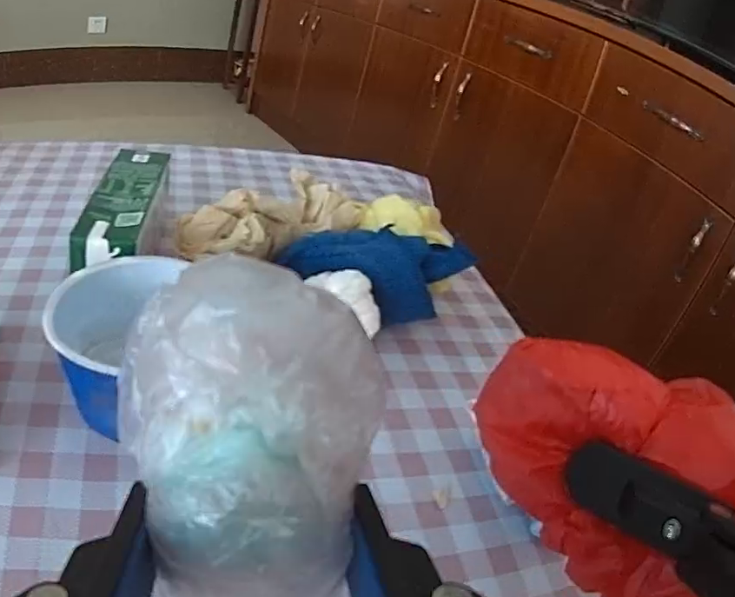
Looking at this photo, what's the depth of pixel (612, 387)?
0.139 metres
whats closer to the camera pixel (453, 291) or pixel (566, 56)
Pixel (453, 291)
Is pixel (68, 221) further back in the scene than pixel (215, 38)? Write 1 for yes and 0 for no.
0
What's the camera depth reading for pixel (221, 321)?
0.088 metres
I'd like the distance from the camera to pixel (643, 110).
0.879 metres
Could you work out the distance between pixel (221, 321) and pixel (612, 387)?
0.110 metres
